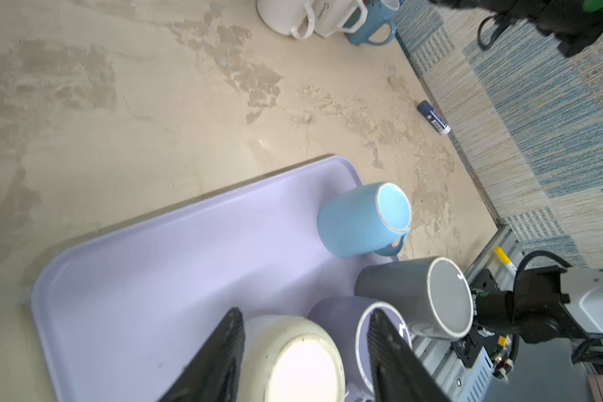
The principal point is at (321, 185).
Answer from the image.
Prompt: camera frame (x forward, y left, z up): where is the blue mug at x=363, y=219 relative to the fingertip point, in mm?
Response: 193, -64, 9

